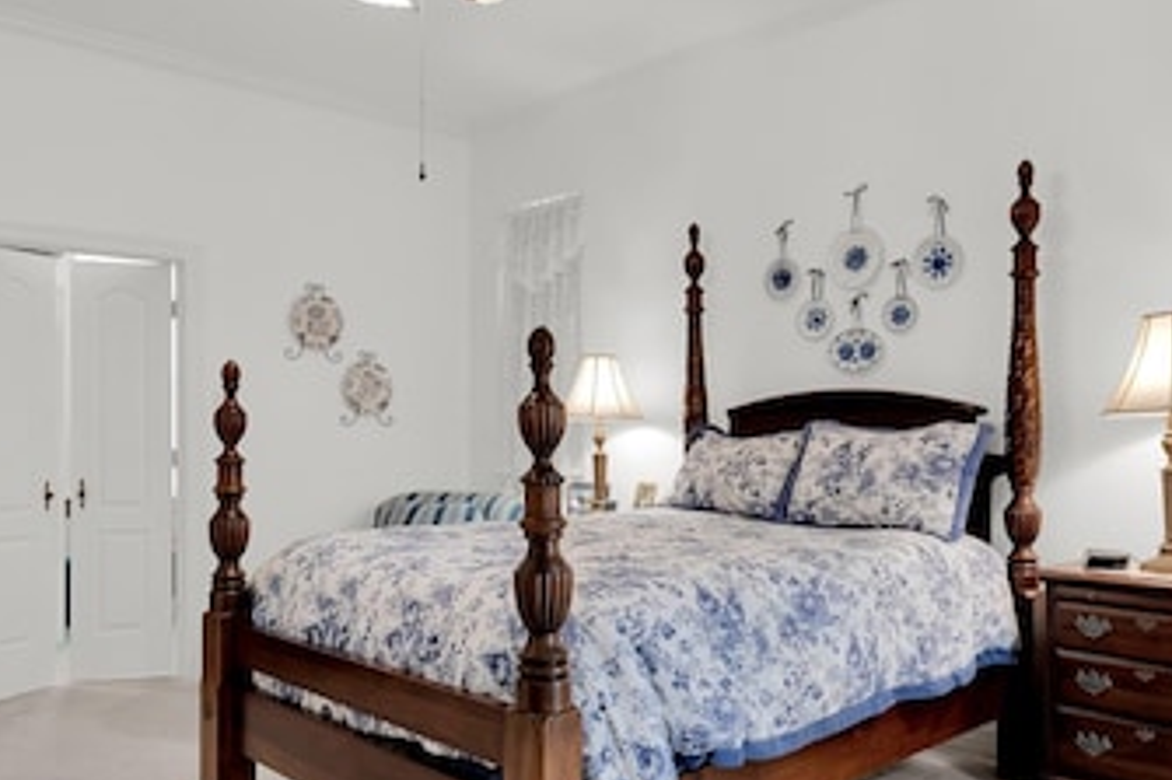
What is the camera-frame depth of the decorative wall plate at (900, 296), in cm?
427.0
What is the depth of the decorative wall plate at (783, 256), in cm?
469.5
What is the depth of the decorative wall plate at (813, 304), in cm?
457.4
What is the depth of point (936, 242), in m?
4.14
